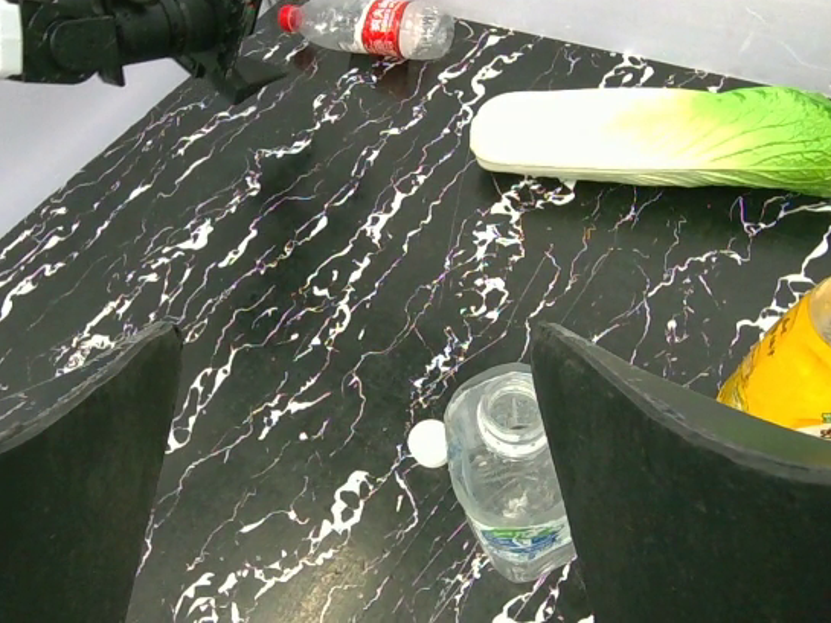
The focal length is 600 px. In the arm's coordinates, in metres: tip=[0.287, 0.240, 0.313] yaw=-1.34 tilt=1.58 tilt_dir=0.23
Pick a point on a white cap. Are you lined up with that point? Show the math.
White cap: pixel (426, 440)
Going straight down, the gripper lands at: (483, 593)
Offset right in the image ≈ -0.026 m
Offset up in the image ≈ 0.093 m
Image right, in the arm's axes = (cos(yaw), sin(yaw)) = (cos(-1.34), sin(-1.34)) = (0.229, -0.973)
Image up, in the arm's axes = (-sin(yaw), cos(yaw)) = (0.973, 0.229)
Move = offset right × image right + offset up × image up = -0.026 × (0.229, -0.973) + 0.093 × (0.973, 0.229) = (0.085, 0.047) m
New position = tip + move = (0.287, 0.240) + (0.085, 0.047) = (0.372, 0.287) m
Length of the move = √(0.085² + 0.047²) = 0.097 m
Lined up (within 0.02 m)? 0.097 ≥ 0.02, so no
